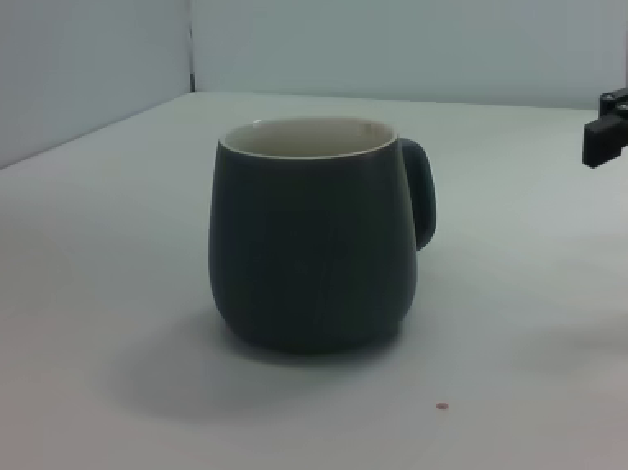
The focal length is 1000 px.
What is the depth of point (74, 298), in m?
0.500
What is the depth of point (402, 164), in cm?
44.0
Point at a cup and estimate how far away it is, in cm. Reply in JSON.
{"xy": [323, 200], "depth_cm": 40.8}
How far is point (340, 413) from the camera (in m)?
0.376
